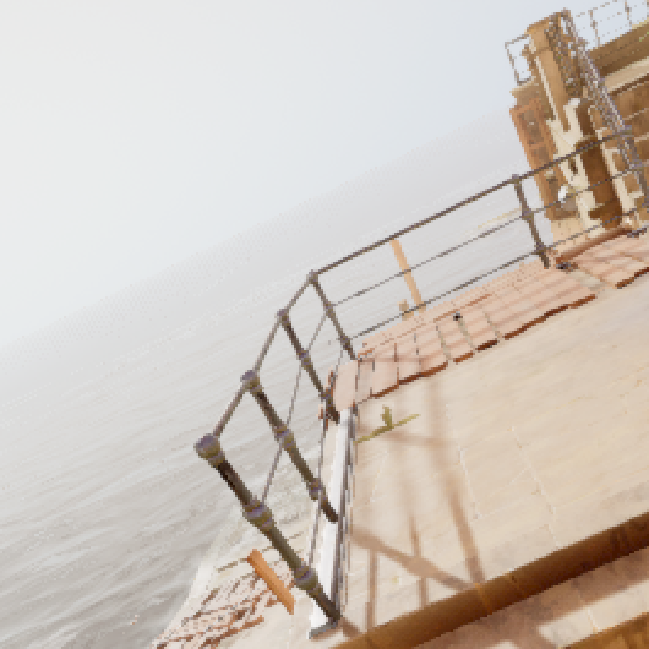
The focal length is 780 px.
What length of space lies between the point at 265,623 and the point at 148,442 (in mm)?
36756

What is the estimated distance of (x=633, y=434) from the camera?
372cm

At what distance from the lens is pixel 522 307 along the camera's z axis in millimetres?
7034

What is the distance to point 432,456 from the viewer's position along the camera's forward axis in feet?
15.7

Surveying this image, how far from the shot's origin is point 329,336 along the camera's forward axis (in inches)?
2234

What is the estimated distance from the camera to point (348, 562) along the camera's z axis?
3.92 m

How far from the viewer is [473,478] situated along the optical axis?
13.6ft

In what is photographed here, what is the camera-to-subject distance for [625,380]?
14.5 ft

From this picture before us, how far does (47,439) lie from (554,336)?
7395 cm

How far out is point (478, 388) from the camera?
5625 mm

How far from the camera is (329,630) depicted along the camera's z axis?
334cm

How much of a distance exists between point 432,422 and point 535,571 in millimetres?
2355

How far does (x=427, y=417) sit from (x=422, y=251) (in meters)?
73.2

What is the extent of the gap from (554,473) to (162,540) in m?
29.1

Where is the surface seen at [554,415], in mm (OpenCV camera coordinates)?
(1353, 528, 4457)

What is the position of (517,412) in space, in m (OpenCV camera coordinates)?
(1.21, 0.55, 4.78)

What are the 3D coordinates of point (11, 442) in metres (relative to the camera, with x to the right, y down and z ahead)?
(-30.96, 12.85, 85.81)

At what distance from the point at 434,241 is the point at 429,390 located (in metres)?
75.6
